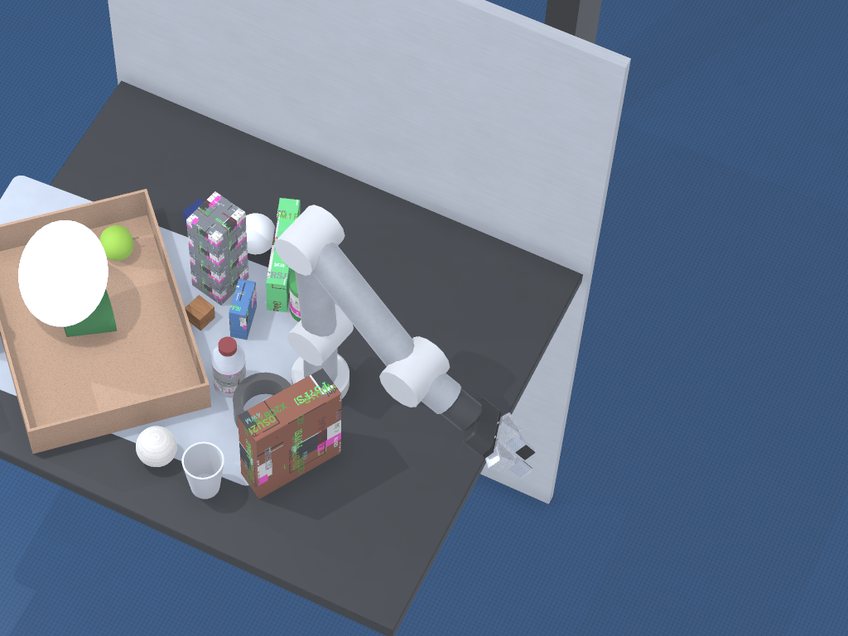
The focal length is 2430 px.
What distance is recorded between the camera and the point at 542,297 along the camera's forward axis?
4.14m

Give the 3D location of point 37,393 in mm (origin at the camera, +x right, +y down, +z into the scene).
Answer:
(-637, 125, 4007)

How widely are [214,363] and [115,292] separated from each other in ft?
0.89

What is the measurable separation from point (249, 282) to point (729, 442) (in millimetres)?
1369

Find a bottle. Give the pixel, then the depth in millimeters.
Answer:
[228, 366], 3939 millimeters

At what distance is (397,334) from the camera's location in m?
3.65

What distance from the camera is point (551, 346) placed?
173.89 inches

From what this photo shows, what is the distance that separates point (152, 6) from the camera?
162.00 inches

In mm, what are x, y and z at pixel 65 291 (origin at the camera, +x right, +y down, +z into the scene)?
(-594, -45, 4021)

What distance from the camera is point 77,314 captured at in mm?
3997

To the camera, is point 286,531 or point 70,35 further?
point 70,35

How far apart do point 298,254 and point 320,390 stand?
0.26m

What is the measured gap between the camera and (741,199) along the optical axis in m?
5.32

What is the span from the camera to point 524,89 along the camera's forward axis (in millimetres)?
3824

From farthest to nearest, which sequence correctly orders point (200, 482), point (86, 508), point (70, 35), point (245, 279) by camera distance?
point (70, 35)
point (86, 508)
point (245, 279)
point (200, 482)

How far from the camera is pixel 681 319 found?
5.16m

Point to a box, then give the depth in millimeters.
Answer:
(290,433), 3804 millimeters

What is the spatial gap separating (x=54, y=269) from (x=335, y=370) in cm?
50.0
